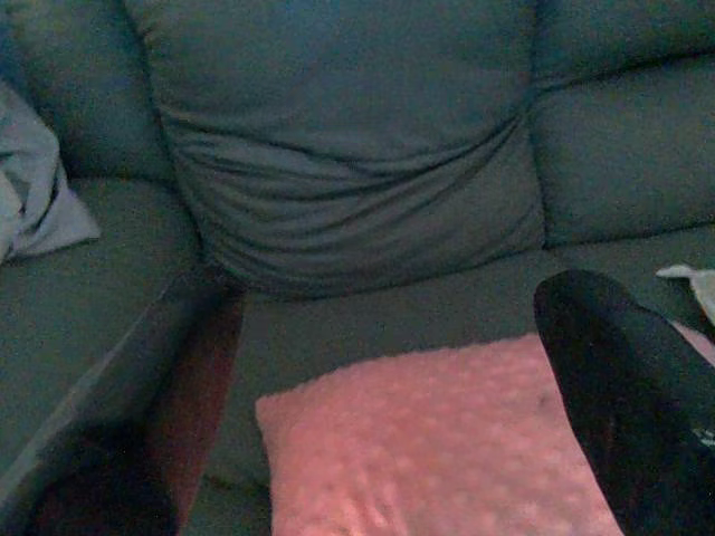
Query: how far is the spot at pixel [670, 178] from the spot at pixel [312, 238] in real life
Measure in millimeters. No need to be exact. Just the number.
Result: 513
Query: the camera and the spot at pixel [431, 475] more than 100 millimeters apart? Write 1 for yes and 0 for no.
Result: 1
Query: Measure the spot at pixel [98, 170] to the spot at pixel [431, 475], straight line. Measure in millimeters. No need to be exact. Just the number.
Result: 546
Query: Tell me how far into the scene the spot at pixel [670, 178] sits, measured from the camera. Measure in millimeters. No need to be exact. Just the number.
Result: 635
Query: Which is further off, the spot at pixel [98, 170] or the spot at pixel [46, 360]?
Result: spot at pixel [98, 170]
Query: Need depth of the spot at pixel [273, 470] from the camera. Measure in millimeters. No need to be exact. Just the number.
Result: 293
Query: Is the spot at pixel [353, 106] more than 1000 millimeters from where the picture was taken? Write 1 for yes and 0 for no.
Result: 0
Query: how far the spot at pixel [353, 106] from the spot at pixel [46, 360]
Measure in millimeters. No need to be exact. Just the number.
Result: 385
